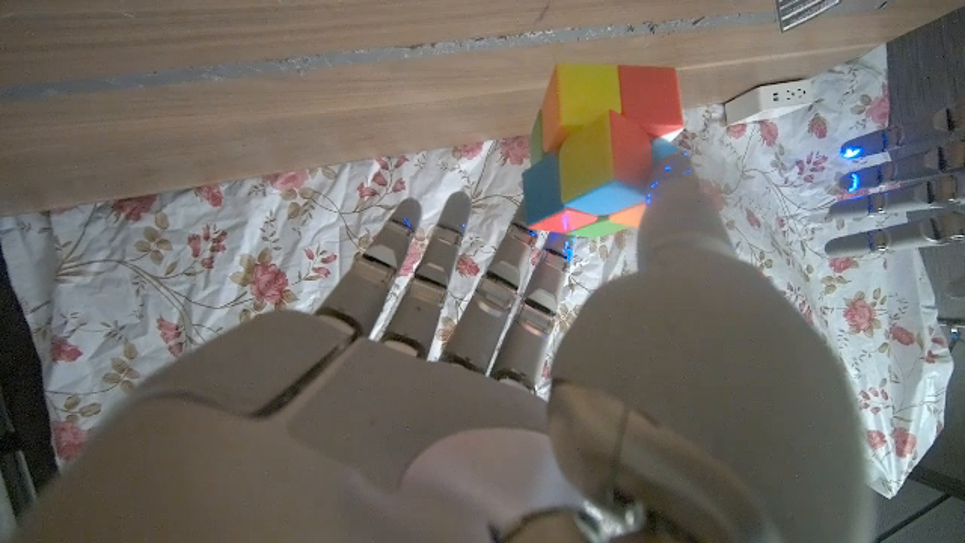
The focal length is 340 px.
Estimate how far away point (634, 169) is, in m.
0.116
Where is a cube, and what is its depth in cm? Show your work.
Location: (605, 153)
Opposite edges: (560, 163), (650, 163)
Size in the image = 650 - 560 = 90 px
True size ≈ 3.1 cm
Depth = focal length × true size / size in the image = 340 × 3.1 / 90 = 11.7 cm
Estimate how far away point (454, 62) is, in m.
0.324
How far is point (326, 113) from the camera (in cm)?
36.1
